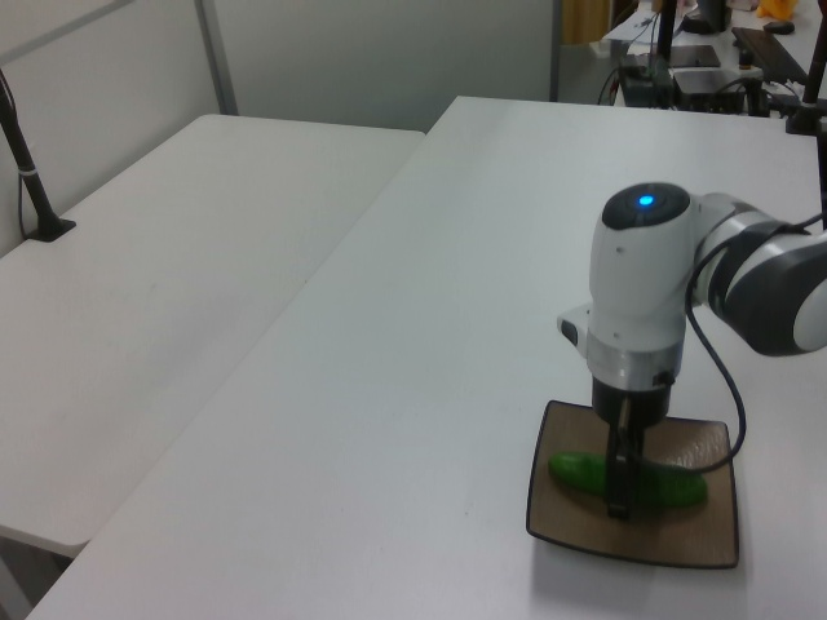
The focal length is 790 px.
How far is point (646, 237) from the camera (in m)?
0.64
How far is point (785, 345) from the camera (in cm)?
63.5
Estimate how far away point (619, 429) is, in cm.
76.7
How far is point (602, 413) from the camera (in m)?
0.77
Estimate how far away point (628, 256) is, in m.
0.65
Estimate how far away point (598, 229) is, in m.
0.68
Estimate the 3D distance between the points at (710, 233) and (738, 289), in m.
0.07
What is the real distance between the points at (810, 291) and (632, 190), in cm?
16.3
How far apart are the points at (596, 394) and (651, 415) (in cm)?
5.5
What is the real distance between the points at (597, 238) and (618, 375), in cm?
13.3
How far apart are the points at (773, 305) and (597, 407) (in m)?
0.21
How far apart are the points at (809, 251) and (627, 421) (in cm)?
23.0
